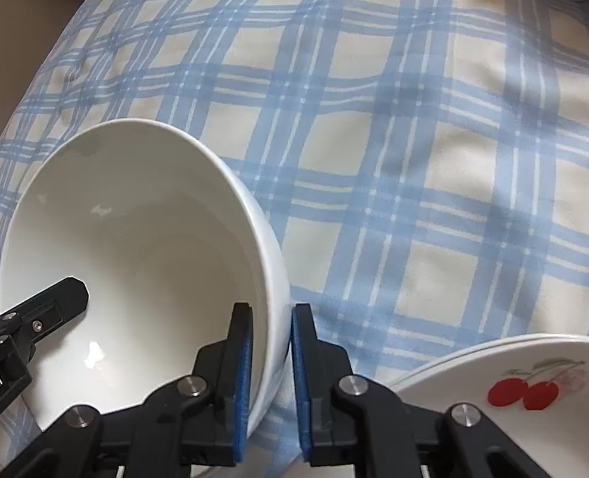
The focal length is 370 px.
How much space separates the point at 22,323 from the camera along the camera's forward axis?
0.119m

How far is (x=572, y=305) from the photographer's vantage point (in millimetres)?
114

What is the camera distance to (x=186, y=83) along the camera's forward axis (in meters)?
0.184

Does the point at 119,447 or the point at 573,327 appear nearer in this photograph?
the point at 119,447

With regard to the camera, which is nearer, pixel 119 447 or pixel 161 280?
pixel 119 447

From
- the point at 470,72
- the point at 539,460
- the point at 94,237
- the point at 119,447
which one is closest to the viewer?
the point at 119,447

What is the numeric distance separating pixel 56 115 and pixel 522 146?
0.324 m

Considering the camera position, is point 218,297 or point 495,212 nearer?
point 495,212

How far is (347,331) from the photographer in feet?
0.452

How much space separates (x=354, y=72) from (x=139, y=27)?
0.179m

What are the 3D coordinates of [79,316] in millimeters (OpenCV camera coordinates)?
(-106, 40, 158)

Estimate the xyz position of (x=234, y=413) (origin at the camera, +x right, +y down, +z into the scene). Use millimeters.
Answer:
(-13, 39, 74)

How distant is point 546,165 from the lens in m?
0.127

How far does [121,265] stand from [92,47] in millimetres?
217

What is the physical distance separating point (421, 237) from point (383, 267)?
0.062ft

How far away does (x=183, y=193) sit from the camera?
143 millimetres

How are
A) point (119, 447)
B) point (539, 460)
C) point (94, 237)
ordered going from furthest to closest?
point (94, 237) > point (539, 460) > point (119, 447)

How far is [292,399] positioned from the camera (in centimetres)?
14.2

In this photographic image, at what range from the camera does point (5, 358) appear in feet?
0.301

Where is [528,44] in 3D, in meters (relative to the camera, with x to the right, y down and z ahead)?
(0.116, -0.092, 0.133)

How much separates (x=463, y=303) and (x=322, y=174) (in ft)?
0.257

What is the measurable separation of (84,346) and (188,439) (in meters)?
0.122

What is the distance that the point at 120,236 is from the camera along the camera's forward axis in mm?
161
